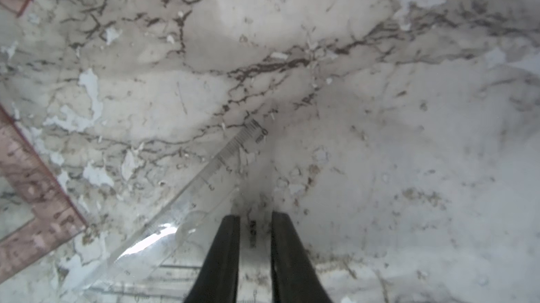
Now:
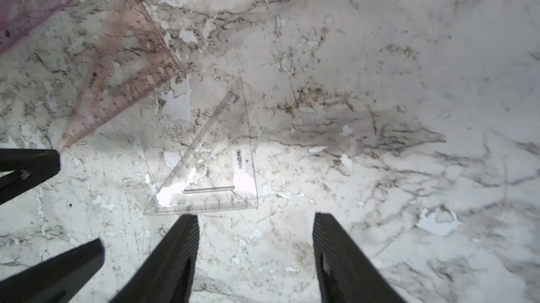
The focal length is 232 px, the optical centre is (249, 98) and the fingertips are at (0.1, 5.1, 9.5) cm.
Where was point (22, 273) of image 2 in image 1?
out of view
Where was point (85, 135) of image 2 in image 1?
out of view
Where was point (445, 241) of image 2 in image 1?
out of view
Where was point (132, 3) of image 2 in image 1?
out of view
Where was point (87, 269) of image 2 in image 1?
out of view
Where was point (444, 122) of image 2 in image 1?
[480, 289]
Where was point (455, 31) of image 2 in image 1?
[501, 171]
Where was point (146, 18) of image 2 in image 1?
[25, 149]
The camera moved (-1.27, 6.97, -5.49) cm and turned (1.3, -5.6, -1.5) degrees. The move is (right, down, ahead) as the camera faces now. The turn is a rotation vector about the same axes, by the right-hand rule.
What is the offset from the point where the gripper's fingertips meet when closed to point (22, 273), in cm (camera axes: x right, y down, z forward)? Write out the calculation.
Same point in image 1: out of view, so can't triangulate
Depth by eye ≈ 7.8 cm
Right of the camera ≈ -7.7 cm
Down from the camera ≈ 5.5 cm
From the fingertips = (right, down, depth) − fingertips = (-7.7, 5.5, 7.8) − (0.1, 5.1, 9.5) = (-7.8, 0.4, -1.7) cm
Would the fingertips close on that exact spot? no
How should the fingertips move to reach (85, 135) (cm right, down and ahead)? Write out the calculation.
Same point in image 1: out of view, so can't triangulate
Depth by eye ≈ 17.3 cm
Right of the camera ≈ -12.3 cm
Down from the camera ≈ 2.6 cm
From the fingertips = (right, down, depth) − fingertips = (-12.3, 2.6, 17.3) − (0.1, 5.1, 9.5) = (-12.4, -2.5, 7.8) cm
Would the fingertips close on that exact spot? no
